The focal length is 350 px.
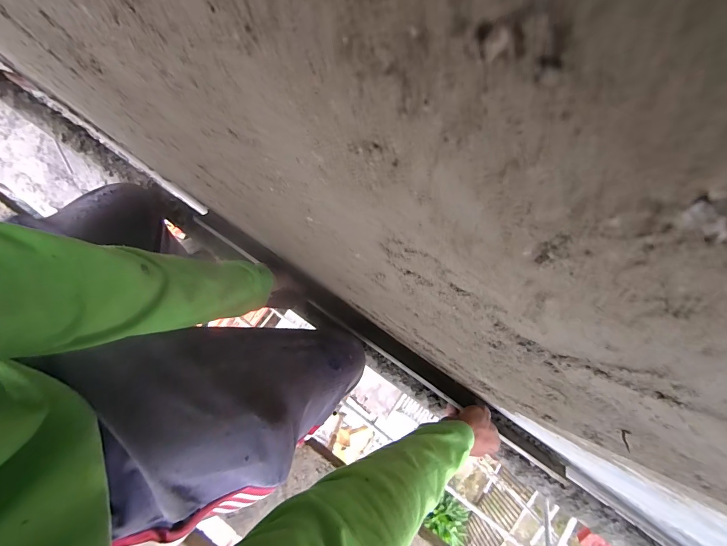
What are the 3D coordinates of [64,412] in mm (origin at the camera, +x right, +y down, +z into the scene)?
(-253, 118, 297)

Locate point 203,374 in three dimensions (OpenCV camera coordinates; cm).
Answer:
(-19.1, 12.1, 42.0)

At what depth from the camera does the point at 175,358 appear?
424mm

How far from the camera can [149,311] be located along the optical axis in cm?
36.6

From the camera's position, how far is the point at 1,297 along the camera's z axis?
0.25m

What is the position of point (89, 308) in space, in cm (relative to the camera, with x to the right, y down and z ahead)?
(-25.2, 3.2, 32.4)

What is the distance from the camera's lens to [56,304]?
0.29 meters

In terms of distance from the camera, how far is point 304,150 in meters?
0.10

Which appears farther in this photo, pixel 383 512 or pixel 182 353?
pixel 182 353

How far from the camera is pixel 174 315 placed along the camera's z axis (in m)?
0.40

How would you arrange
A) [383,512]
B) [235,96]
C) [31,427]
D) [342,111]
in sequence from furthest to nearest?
[383,512] > [31,427] > [235,96] > [342,111]

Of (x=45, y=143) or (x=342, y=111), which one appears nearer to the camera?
(x=342, y=111)

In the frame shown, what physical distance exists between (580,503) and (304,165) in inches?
27.65

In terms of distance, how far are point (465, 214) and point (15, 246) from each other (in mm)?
364

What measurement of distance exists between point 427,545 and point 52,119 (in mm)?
993

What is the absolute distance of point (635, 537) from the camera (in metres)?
0.55

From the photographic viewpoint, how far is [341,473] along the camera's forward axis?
355mm

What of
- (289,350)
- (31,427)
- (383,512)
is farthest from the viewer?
(289,350)

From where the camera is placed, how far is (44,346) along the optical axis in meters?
0.31

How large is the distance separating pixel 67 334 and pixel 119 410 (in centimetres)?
10.9

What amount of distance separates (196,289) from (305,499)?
0.25 m

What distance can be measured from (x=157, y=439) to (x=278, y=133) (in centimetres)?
39.6

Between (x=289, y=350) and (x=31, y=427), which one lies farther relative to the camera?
(x=289, y=350)
